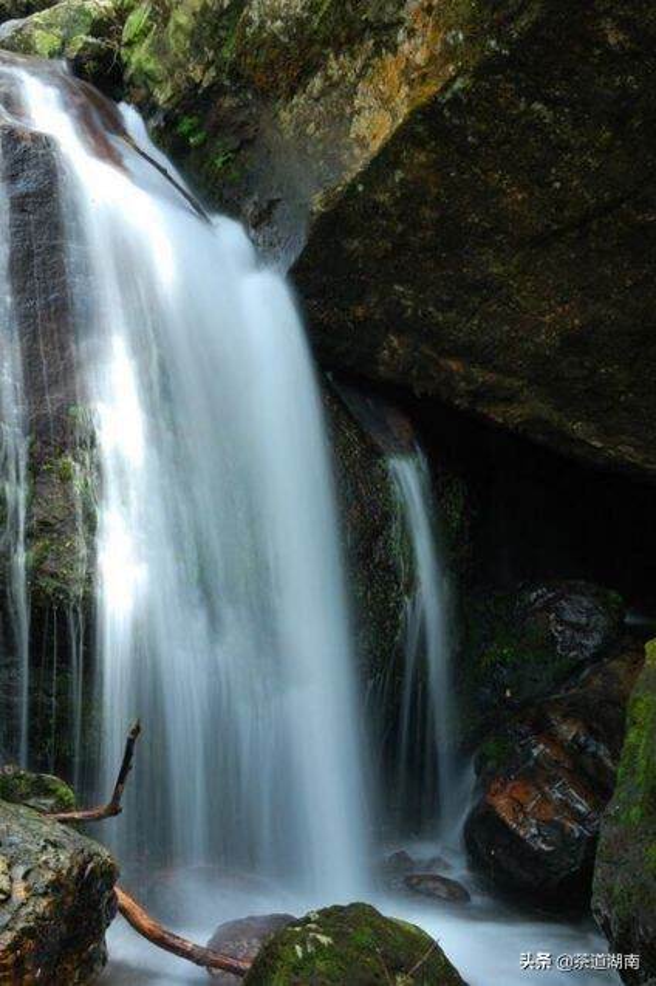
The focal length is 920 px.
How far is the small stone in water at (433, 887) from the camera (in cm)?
510.4
